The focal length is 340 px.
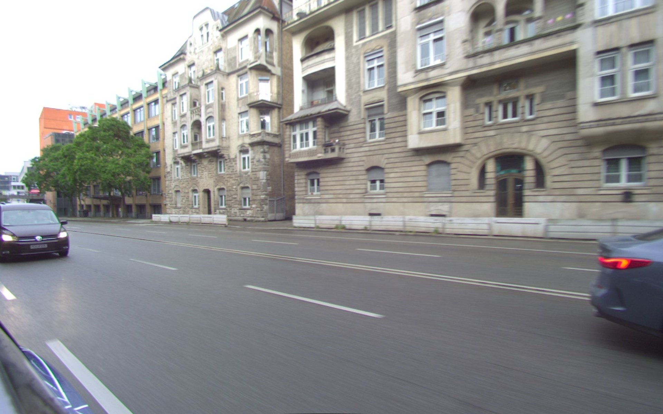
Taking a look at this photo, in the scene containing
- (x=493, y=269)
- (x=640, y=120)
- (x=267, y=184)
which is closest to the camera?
(x=493, y=269)

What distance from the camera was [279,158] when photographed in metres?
31.2

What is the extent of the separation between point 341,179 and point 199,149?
1828 cm

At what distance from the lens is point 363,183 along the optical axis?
2288cm

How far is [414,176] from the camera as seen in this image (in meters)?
20.4

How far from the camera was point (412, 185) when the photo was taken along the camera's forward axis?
20.5 m

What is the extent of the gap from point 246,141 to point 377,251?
2298cm

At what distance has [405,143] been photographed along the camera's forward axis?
20.7m

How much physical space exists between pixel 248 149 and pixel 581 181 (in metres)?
24.5

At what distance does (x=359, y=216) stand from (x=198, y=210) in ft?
76.9

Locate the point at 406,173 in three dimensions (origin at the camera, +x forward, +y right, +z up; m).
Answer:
(20.75, 4.81, 1.91)

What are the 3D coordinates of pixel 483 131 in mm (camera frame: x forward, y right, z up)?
(17789, 8094, 3751)

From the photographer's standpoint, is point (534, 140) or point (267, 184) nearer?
point (534, 140)

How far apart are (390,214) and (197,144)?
22924 mm

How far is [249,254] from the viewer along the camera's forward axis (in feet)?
36.1

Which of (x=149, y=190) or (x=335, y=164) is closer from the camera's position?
(x=335, y=164)

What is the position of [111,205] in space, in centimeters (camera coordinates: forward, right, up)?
(6875, -4299, 8)

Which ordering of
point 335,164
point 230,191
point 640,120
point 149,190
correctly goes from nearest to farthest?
point 640,120 < point 335,164 < point 230,191 < point 149,190

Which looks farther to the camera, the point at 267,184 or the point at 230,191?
the point at 230,191

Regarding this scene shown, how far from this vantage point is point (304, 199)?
2661cm

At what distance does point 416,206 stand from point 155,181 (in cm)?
4824

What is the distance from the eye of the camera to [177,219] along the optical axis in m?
34.6

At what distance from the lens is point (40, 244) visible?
1115 cm
